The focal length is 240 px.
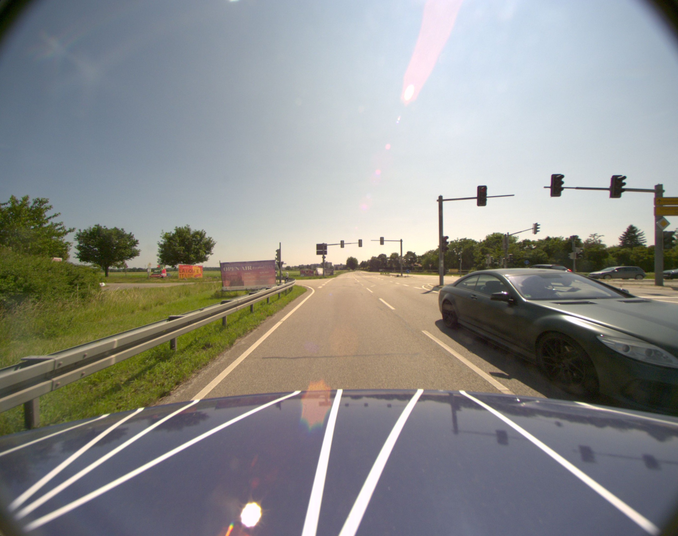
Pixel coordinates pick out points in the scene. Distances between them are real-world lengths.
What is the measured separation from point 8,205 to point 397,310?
21.5m

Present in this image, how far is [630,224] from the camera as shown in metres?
70.9

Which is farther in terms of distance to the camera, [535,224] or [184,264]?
[184,264]

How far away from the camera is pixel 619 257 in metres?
68.7

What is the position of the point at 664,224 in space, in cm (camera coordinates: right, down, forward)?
(2035, -291, 1497)

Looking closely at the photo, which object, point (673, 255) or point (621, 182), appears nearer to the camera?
point (621, 182)

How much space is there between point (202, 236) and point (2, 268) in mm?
46867

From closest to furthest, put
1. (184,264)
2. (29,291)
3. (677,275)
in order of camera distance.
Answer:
(29,291)
(677,275)
(184,264)

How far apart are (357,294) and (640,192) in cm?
1912

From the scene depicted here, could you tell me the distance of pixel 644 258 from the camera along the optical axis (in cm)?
6137

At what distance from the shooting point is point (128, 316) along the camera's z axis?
9617mm

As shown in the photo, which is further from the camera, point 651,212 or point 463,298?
point 651,212

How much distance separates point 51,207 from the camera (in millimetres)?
14569

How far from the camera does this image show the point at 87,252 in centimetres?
5499

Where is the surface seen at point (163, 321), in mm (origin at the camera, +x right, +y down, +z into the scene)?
(-6399, 1827, 8601)

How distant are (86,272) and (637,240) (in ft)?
384

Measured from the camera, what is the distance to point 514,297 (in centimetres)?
471

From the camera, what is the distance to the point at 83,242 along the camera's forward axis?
53270mm

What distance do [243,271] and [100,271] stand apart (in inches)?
418

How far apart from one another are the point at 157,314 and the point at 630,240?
365 ft

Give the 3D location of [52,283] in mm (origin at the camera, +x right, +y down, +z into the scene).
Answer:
(-12294, 544, 10181)

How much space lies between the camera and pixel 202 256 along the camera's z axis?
165 ft

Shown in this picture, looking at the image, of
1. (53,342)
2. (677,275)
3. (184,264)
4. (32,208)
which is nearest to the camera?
(53,342)
